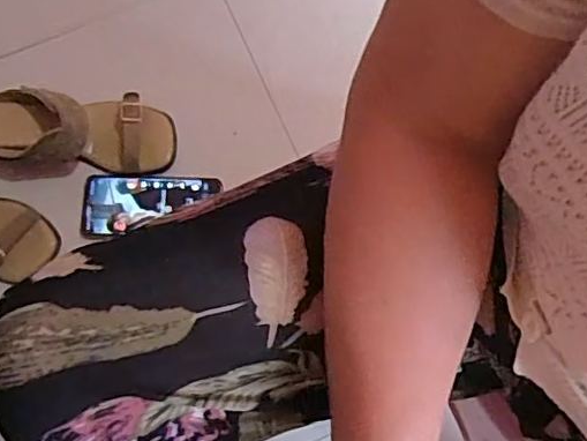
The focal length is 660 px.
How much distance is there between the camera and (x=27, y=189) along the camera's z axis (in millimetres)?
820

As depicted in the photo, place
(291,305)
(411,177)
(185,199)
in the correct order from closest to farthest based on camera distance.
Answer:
1. (411,177)
2. (291,305)
3. (185,199)

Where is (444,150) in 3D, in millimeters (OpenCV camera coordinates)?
(66, -30, 285)

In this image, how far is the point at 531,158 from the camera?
0.236 metres

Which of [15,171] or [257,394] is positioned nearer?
[257,394]

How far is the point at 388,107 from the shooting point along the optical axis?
11.29 inches

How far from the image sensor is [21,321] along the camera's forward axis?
310 millimetres

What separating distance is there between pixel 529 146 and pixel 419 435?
144mm

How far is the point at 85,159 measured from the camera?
0.838 meters

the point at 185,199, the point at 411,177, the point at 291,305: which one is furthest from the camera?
the point at 185,199

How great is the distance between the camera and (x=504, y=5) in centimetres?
20.4

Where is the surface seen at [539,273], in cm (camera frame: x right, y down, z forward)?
(11.0, 2.4, 29.3)

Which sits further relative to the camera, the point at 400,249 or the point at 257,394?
the point at 257,394

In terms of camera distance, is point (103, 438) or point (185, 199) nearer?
point (103, 438)

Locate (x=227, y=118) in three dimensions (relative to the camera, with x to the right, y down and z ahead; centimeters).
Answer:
(-8.4, -13.1, 84.9)

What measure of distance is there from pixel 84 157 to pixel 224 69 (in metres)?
0.213

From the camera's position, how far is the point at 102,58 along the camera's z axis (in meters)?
0.868

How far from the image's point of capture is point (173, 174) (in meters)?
0.820

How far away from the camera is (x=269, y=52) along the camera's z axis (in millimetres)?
886

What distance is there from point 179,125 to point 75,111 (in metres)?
0.127

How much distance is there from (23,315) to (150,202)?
50.8cm

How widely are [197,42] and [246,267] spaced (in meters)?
0.625

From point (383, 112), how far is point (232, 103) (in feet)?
1.938
